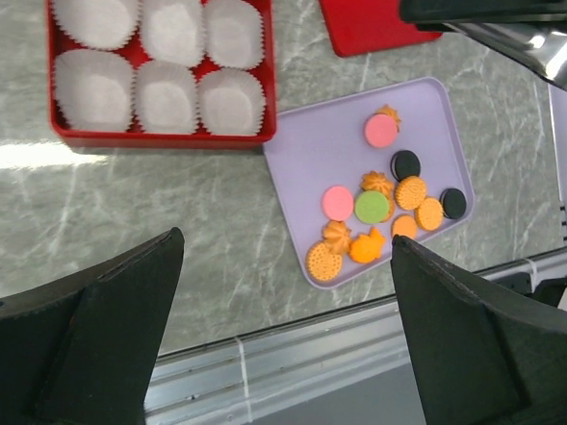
Would pushing the orange cookie near <410, 193> toward the gripper mean moving it rightward in the camera's view?
no
If this photo were printed as a transparency, would the orange cookie near <410, 193> appear on the right or left when viewed face-down?
left
Is the gripper's right side, from the camera's view, the side facing the pink cookie near <337, 201>?
yes
